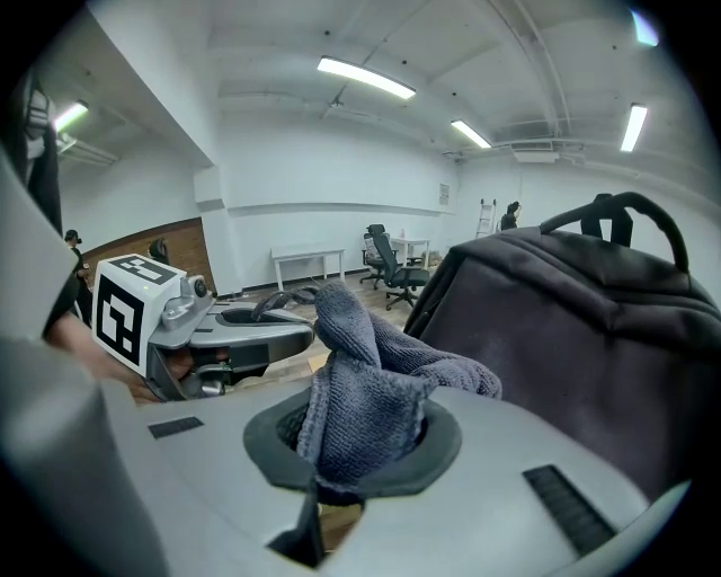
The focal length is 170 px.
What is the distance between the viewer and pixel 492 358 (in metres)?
0.094

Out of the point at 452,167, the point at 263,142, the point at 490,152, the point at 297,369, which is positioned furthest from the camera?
the point at 452,167

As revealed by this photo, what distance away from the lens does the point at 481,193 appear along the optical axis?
11.580 ft

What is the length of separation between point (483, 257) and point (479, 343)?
0.216 ft

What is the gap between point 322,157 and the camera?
8.252 ft

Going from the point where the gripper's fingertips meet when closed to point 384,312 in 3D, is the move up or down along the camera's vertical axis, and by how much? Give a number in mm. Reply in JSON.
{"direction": "down", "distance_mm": 309}

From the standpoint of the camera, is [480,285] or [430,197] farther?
[430,197]

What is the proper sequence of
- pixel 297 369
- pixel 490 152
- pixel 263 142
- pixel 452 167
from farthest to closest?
pixel 452 167 → pixel 490 152 → pixel 263 142 → pixel 297 369

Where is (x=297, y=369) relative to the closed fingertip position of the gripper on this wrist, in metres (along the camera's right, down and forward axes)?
(-0.500, 0.657, 1.215)

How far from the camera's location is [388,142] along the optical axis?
285.4 cm

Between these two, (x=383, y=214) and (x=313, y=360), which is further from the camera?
(x=383, y=214)

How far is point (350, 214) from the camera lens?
317.0cm

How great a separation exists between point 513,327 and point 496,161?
5.326m

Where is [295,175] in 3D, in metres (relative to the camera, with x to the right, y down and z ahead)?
(-1.030, -1.838, 2.460)

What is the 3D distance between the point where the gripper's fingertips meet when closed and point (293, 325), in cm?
7.2

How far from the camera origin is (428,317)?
145 millimetres

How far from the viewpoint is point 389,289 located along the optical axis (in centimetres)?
292.4

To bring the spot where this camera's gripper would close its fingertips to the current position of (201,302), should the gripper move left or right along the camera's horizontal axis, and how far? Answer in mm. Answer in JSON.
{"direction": "left", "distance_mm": 142}

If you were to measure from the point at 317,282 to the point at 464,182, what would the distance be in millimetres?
4737

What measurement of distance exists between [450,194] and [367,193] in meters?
2.622

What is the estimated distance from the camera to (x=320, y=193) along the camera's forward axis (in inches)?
108.93

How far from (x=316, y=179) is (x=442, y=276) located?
10.461 ft

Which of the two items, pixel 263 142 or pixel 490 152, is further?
pixel 490 152

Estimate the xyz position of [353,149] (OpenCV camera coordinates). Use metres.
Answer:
(-0.082, -2.518, 2.658)

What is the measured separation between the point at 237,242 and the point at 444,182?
16.266ft

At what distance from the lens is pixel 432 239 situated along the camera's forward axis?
14.158 feet

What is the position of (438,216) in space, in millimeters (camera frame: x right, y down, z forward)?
(2182, -1848, 4155)
